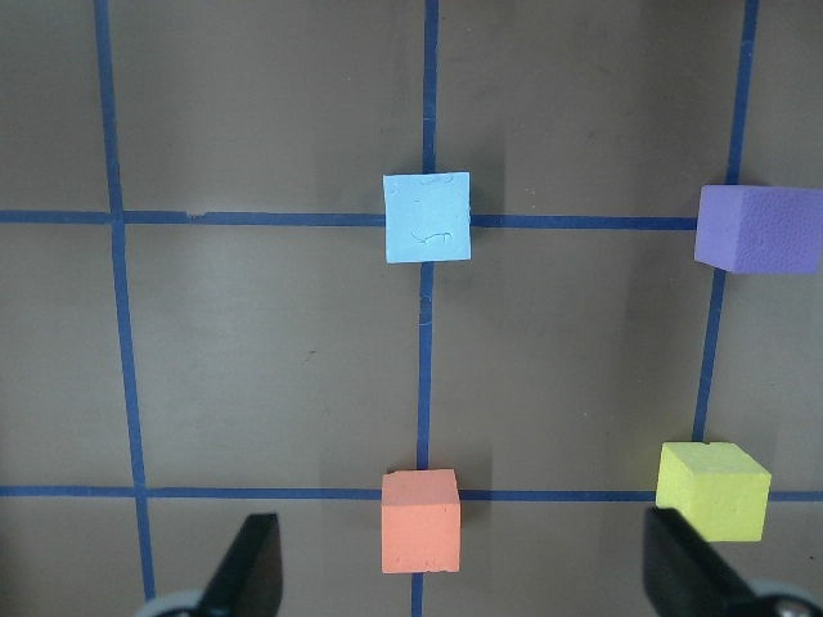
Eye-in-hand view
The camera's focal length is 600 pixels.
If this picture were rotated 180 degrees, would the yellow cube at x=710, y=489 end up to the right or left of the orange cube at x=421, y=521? left
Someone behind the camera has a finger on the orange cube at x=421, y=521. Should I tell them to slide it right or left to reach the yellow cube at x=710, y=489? right
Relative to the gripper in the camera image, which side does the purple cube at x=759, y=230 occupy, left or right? right
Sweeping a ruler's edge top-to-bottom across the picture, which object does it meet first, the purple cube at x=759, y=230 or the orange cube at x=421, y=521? the purple cube
